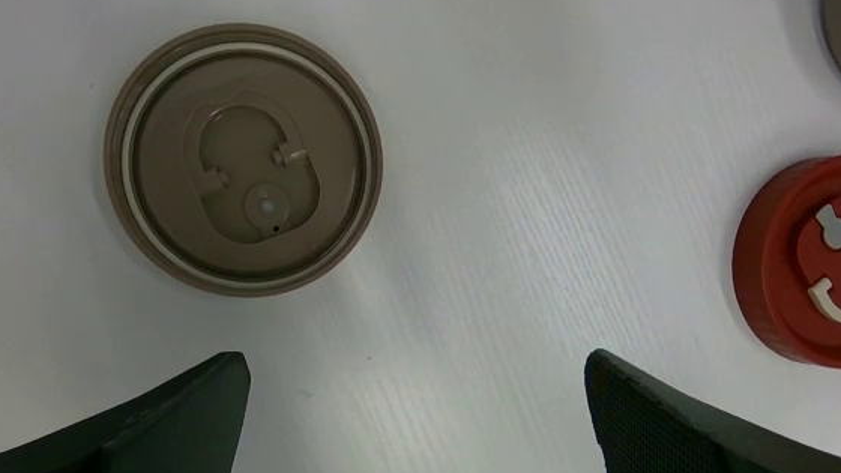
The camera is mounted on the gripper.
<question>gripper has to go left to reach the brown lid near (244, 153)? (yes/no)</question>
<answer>Yes</answer>
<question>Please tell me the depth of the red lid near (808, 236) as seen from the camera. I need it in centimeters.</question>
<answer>About 29.9 centimeters from the camera.</answer>
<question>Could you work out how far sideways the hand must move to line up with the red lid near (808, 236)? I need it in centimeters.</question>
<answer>Probably 20.4 centimeters to the right.</answer>
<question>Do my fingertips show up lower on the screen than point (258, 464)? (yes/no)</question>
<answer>No.</answer>
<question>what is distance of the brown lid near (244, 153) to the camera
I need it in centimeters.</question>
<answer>25.6 centimeters.</answer>
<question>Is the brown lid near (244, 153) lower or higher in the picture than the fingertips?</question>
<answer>In the picture, the brown lid near (244, 153) appears higher than the fingertips.</answer>
